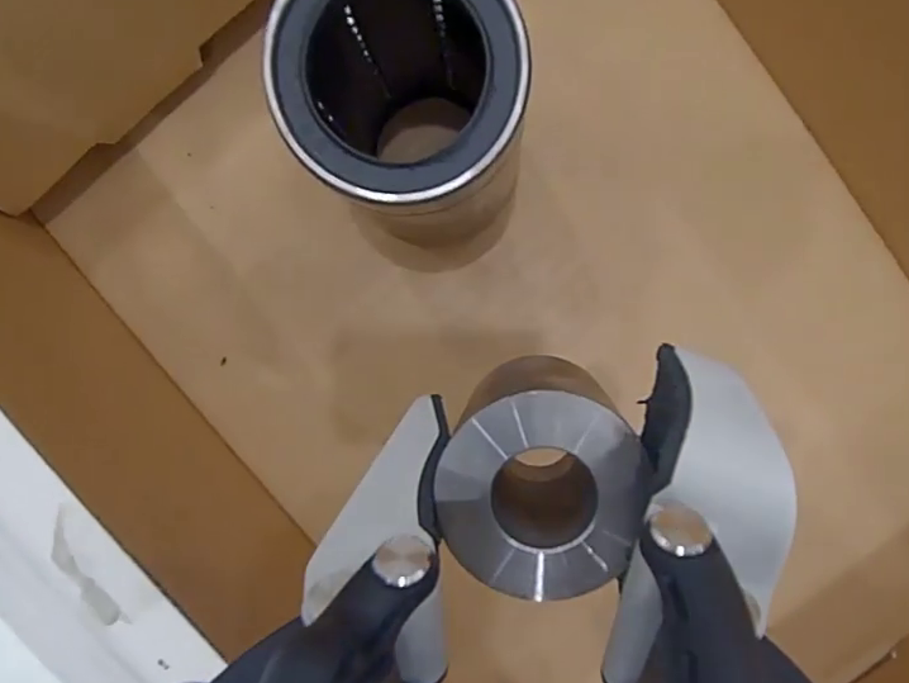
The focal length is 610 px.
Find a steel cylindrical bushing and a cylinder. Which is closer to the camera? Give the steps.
Steel cylindrical bushing: pixel (395, 46), depth: about 13.7 cm
Cylinder: pixel (524, 537), depth: about 10.9 cm
Comparison: 10.9 < 13.7
Answer: cylinder
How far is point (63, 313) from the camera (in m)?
0.164
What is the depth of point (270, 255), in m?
0.183
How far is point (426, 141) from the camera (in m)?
0.178
